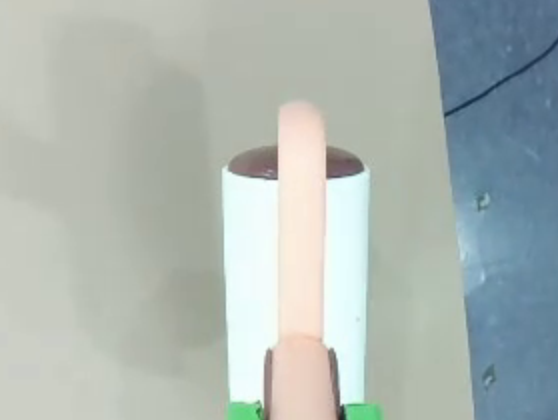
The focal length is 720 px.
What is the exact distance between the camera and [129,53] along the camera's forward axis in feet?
0.958

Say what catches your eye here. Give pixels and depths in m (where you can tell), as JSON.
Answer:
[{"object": "white roll", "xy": [257, 273]}, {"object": "handle", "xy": [303, 419], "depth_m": 0.132}]

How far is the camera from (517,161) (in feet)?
3.644

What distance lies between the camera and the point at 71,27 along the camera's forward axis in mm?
288

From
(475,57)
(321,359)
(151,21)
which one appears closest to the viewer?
(321,359)

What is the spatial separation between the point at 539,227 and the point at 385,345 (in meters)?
0.892

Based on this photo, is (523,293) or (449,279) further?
(523,293)

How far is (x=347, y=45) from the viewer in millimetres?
304

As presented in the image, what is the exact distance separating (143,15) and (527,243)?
96.9 centimetres

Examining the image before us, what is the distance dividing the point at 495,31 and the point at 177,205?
2.974 ft

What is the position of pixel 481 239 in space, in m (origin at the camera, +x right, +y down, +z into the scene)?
(0.321, 0.045, 1.120)

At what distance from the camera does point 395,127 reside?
31.1 cm

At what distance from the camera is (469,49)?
107.5 cm

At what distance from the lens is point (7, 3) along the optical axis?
28.3 centimetres

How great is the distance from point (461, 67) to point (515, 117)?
0.121 metres

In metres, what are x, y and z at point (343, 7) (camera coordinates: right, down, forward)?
(0.027, -0.087, 0.301)

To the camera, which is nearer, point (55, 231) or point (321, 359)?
point (321, 359)

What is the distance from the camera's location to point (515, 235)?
1.128 m
